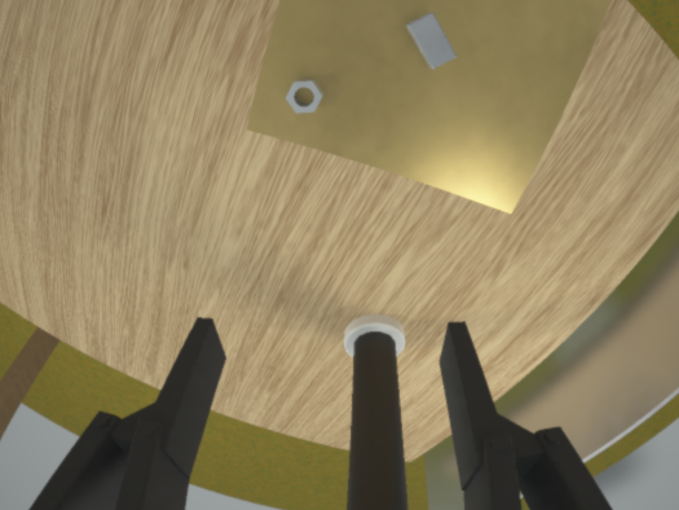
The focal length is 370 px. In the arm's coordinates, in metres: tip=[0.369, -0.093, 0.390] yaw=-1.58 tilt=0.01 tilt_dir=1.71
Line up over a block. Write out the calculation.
Block: pixel (431, 40)
Where the gripper would land: (351, 116)
Error right in the picture ~ 0.075 m
Error up in the picture ~ 0.083 m
Picture right, in the arm's axes = (cos(yaw), sin(yaw)) = (cos(-1.58), sin(-1.58)) = (-0.009, -1.000)
Picture up, in the arm's axes = (-sin(yaw), cos(yaw)) = (1.000, -0.009)
Move = error right * picture right + error up * picture up = 0.075 * (-0.009, -1.000) + 0.083 * (1.000, -0.009) = (0.082, -0.076) m
Goal = tip + move = (0.369, -0.093) + (0.082, -0.076) = (0.451, -0.169) m
Distance to move = sqrt(0.082**2 + (-0.076)**2) = 0.112 m
Lined up to begin with (within 0.02 m)? 0.112 >= 0.02, so no
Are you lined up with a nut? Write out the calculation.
Nut: pixel (295, 100)
Where the gripper would land: (351, 116)
Error right in the picture ~ -0.056 m
Error up in the picture ~ 0.021 m
Picture right, in the arm's axes = (cos(yaw), sin(yaw)) = (cos(-1.58), sin(-1.58)) = (-0.009, -1.000)
Picture up, in the arm's axes = (-sin(yaw), cos(yaw)) = (1.000, -0.009)
Move = error right * picture right + error up * picture up = -0.056 * (-0.009, -1.000) + 0.021 * (1.000, -0.009) = (0.022, 0.056) m
Goal = tip + move = (0.369, -0.093) + (0.022, 0.056) = (0.391, -0.037) m
Distance to move = sqrt(0.022**2 + 0.056**2) = 0.060 m
Lined up (within 0.02 m)? 0.060 >= 0.02, so no
